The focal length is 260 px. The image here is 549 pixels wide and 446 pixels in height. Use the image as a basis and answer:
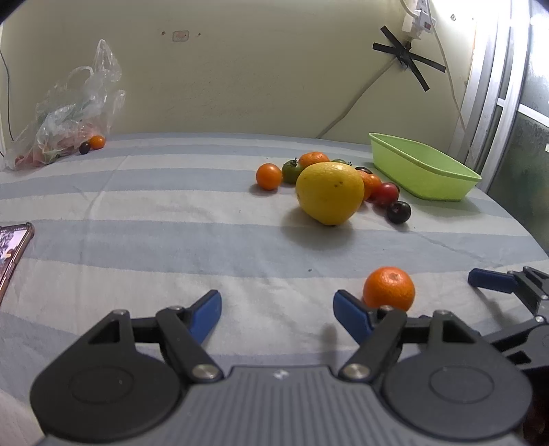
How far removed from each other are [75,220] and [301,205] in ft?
0.772

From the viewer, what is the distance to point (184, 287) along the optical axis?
0.553 ft

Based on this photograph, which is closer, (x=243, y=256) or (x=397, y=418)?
(x=397, y=418)

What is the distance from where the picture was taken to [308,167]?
228 millimetres

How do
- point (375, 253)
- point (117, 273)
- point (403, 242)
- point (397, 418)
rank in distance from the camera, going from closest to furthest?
point (397, 418) < point (117, 273) < point (375, 253) < point (403, 242)

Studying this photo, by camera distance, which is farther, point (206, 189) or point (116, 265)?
point (206, 189)

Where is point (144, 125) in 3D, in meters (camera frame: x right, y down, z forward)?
(-0.300, -0.243, 0.471)

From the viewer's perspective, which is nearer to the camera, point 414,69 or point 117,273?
point 117,273

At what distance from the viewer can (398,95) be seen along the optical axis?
525 mm

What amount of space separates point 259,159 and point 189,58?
29.3 cm

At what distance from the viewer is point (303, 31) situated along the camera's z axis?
0.410 meters

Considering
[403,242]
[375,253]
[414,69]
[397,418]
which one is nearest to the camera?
[397,418]

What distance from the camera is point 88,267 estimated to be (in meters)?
0.163

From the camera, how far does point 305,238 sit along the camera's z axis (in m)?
0.229

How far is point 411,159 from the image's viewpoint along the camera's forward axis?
12.11 inches

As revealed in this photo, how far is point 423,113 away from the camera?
0.562m

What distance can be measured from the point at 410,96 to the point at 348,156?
0.302 m

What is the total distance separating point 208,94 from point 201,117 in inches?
2.14

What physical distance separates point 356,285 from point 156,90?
530 mm

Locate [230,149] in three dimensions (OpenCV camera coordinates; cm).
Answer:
(-8.2, -14.0, 39.7)

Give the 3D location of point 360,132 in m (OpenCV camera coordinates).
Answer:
(0.196, -0.255, 0.580)

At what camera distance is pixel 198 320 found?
0.364 feet

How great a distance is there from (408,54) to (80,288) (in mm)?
727
